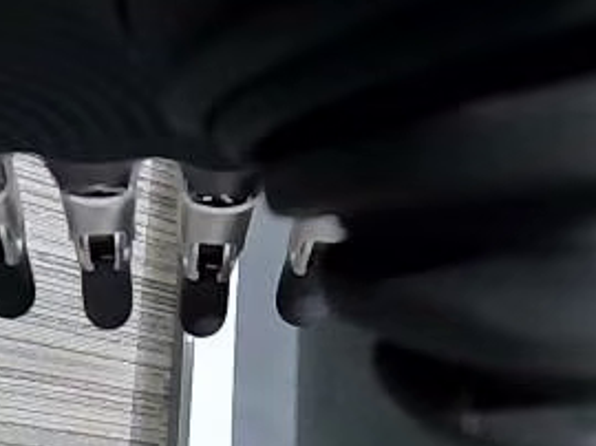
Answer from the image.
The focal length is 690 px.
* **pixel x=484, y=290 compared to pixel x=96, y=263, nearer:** pixel x=484, y=290
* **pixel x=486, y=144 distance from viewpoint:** 63 mm
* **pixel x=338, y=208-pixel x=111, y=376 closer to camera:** pixel x=338, y=208
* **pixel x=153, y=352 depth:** 716 mm
